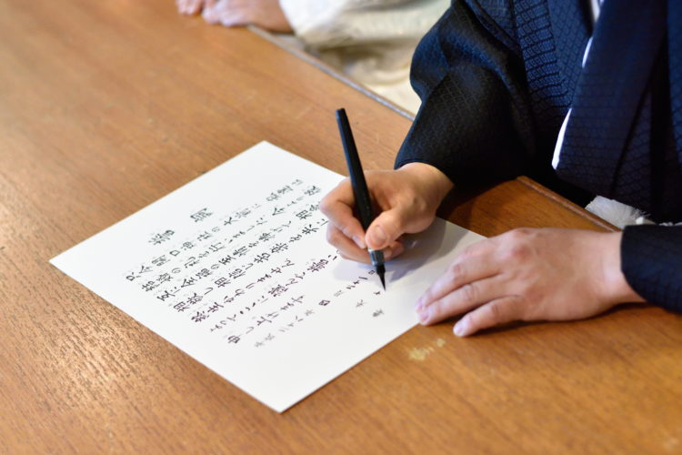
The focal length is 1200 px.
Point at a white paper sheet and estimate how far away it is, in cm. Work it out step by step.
Location: (258, 277)
Opposite edges: (55, 258), (415, 298)
Size in pixels = √((415 - 55)² + (298 - 258)²) = 362 px
Actual size ≈ 31.2 cm
Depth = focal length × actual size / size in pixels = 1200 × 31.2 / 362 = 103.4 cm
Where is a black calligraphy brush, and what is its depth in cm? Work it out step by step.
Location: (358, 187)
Opposite edges: (340, 110), (384, 288)
Size in pixels = √((384 - 340)² + (288 - 110)²) = 183 px
Actual size ≈ 15.2 cm
Depth = focal length × actual size / size in pixels = 1200 × 15.2 / 183 = 99.7 cm
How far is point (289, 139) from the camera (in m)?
1.226
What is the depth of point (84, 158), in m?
1.276
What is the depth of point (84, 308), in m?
1.045
